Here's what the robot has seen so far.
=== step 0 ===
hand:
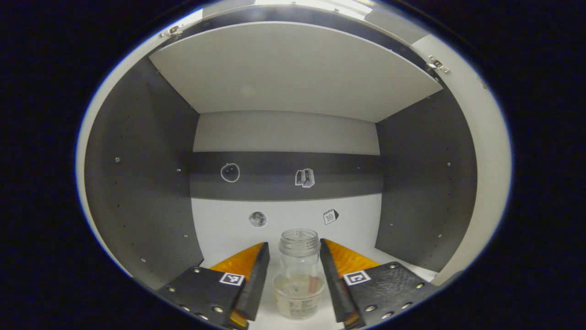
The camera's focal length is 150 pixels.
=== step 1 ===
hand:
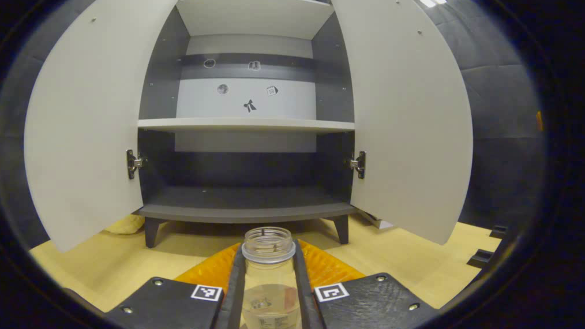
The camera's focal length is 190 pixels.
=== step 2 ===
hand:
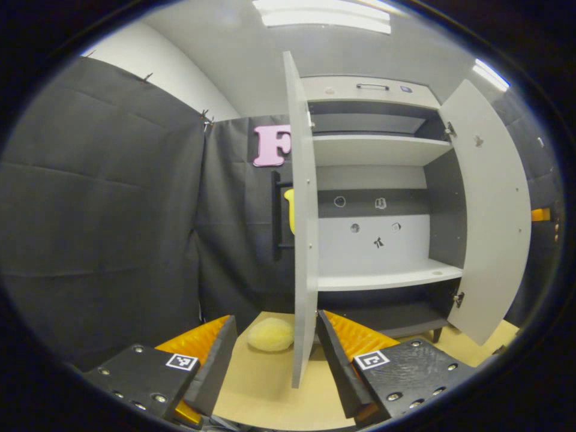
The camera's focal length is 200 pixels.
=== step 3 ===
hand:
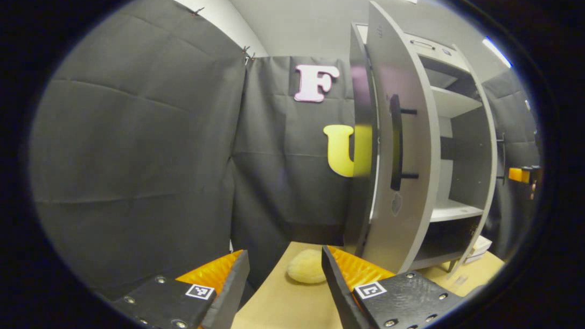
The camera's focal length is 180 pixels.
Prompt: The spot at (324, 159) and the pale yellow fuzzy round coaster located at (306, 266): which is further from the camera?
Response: spot at (324, 159)

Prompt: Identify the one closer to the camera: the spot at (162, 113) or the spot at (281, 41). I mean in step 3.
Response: spot at (162, 113)

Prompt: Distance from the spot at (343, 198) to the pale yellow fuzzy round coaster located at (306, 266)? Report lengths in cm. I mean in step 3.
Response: 46.9

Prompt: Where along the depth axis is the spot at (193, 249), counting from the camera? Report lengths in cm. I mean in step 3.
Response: 62.6

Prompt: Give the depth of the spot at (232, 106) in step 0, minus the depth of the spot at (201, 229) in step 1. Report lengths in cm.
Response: -18.3

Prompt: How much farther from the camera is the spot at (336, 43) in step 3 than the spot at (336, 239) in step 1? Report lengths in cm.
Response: 178.5

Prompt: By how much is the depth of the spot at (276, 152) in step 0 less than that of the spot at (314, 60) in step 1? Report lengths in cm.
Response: 28.7

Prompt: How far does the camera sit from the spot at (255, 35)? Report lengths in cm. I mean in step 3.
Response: 213.6

